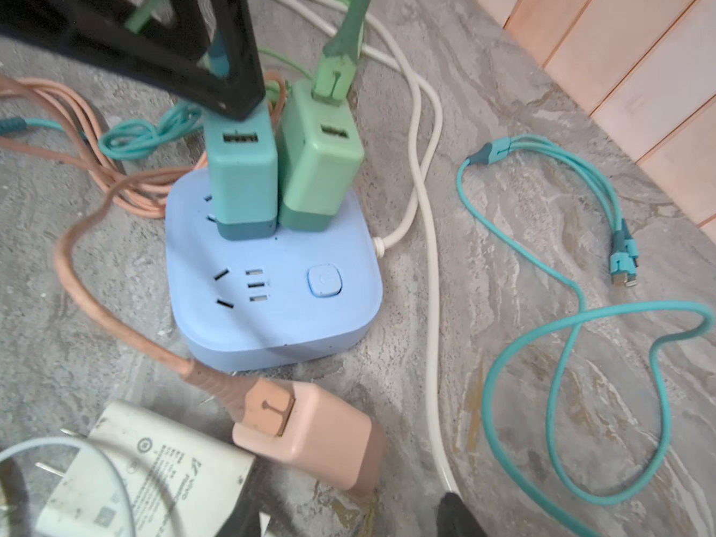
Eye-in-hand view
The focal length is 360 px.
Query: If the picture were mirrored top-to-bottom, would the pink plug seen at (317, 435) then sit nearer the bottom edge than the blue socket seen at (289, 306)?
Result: no
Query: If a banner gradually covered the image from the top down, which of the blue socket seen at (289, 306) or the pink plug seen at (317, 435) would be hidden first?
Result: the blue socket
